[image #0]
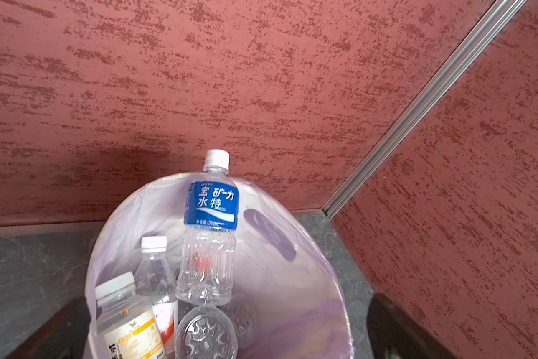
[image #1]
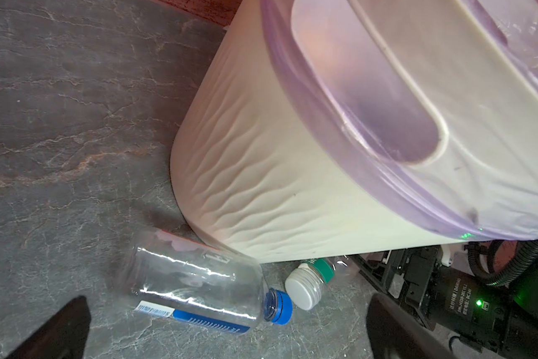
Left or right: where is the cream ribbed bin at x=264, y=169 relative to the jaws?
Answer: right
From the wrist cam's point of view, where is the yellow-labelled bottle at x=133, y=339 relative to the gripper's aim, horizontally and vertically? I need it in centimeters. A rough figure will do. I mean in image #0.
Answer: left 9, down 18
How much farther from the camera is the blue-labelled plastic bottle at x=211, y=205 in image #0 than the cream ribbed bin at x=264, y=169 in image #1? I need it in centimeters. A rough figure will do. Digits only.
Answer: 12
